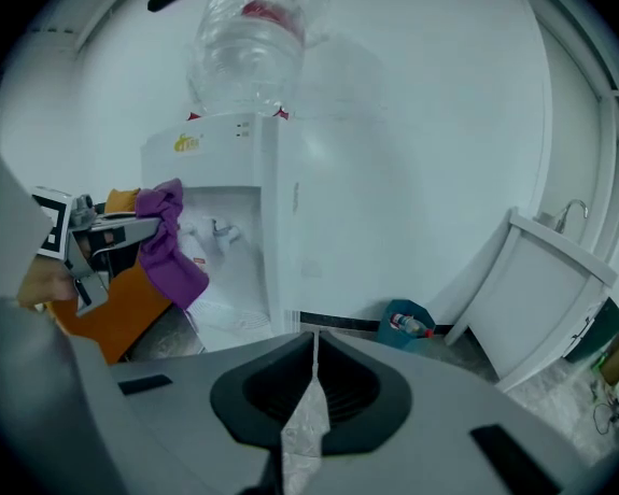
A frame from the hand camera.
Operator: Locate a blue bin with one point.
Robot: (406, 320)
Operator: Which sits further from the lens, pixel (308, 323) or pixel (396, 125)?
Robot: pixel (308, 323)
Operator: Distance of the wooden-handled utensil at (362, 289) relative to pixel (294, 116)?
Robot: no wooden-handled utensil in this image
